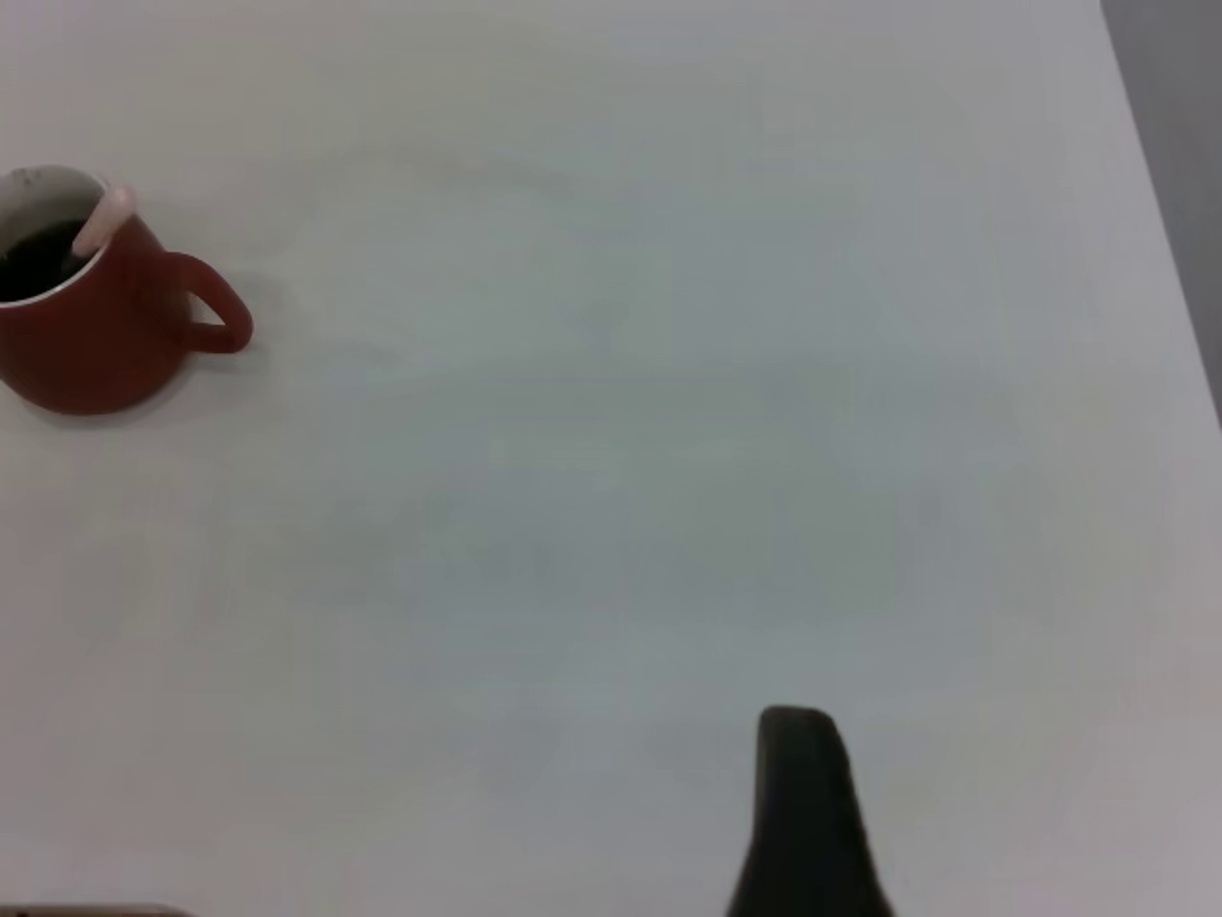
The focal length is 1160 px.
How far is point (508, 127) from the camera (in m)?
0.654
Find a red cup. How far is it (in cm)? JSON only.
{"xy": [96, 325], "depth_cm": 50.8}
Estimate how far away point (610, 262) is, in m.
0.607
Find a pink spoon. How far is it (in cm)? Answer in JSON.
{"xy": [102, 224], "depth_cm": 49.2}
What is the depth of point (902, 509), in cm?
53.8
